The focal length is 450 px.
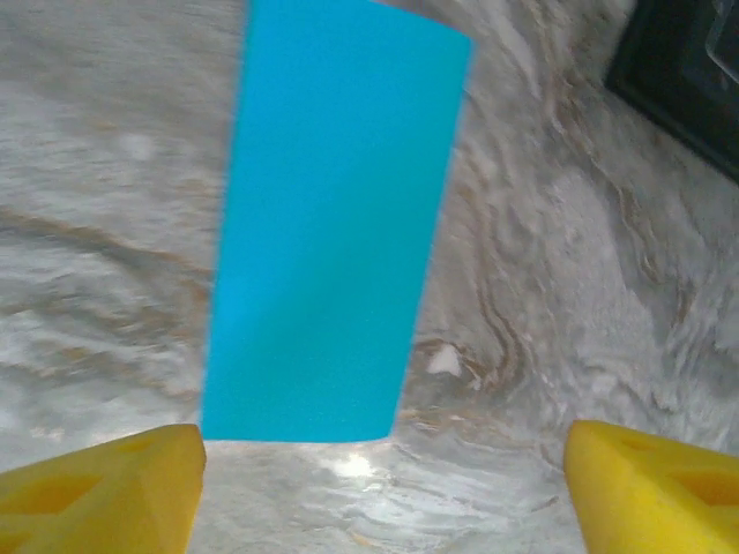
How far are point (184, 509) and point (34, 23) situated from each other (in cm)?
16.5

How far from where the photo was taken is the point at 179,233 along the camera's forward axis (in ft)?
0.600

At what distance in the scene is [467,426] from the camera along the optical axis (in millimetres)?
266

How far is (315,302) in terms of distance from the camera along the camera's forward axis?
0.211 m

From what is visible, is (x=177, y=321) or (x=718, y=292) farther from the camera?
(x=718, y=292)

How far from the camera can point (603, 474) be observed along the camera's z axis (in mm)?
78

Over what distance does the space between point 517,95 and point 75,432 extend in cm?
25.6

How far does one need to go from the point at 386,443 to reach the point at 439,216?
0.125 metres

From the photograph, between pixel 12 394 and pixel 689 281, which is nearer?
pixel 12 394

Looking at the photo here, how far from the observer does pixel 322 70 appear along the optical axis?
18.9 cm

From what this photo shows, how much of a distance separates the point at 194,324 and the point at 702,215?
332 mm

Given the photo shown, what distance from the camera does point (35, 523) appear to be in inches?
2.26

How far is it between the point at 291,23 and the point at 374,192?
7.7 centimetres

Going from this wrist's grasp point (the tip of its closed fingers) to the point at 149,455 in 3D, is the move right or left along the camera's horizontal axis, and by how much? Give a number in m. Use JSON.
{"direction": "left", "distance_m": 0.039}

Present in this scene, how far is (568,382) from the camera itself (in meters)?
0.293

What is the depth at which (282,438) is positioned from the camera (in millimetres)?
221

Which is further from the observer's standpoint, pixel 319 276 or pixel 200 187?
pixel 319 276

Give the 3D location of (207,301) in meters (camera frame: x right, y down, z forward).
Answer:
(-0.072, 0.010, 0.193)

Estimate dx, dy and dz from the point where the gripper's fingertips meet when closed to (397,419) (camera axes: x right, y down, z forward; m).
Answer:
(0.011, 0.042, 0.153)

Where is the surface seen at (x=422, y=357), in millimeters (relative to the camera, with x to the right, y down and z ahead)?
(25, 43, 243)

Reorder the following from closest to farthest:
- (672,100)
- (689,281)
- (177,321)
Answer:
(177,321)
(672,100)
(689,281)

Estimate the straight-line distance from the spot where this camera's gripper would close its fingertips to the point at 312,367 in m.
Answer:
0.130

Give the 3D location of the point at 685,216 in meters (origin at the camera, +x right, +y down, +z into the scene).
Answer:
(0.210, -0.042, 0.304)

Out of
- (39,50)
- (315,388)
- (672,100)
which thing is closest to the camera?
(39,50)

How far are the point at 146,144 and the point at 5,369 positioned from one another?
0.100m

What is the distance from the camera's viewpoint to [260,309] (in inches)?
7.96

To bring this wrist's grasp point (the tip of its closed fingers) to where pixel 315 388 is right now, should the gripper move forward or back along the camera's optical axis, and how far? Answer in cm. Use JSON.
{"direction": "forward", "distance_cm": 12.9}
